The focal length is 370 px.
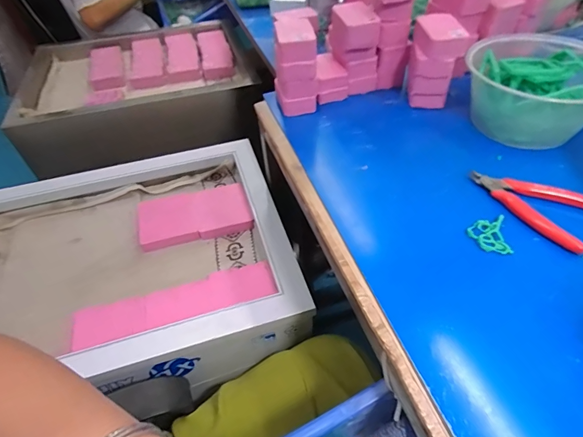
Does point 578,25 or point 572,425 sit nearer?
point 572,425

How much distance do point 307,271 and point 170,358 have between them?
692mm

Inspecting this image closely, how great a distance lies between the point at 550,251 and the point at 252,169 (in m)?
0.488

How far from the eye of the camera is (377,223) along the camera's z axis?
36.3 centimetres

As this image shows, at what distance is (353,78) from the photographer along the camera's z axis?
517 millimetres

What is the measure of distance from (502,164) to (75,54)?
1.013 m

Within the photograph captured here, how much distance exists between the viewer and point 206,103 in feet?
2.667

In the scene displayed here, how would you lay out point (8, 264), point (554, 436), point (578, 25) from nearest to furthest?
point (554, 436), point (8, 264), point (578, 25)

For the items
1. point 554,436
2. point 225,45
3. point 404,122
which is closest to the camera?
point 554,436

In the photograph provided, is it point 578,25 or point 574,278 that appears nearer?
point 574,278

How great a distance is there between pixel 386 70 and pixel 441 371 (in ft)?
1.352

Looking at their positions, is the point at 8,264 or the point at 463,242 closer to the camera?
the point at 463,242

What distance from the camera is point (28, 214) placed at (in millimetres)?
651

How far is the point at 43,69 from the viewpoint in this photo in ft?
2.974

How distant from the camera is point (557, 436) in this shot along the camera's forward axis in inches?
9.10

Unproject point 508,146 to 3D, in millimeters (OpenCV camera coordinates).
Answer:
(260, -87, 438)

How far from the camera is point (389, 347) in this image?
28.0 centimetres

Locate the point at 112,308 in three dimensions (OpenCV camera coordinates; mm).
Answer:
(-246, 125, 508)

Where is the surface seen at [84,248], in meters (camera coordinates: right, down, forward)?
(-0.345, 0.050, 0.614)

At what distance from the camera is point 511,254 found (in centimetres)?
32.5

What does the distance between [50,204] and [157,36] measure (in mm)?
579

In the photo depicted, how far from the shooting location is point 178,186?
70.3 centimetres

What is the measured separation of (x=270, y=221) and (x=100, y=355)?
0.987ft
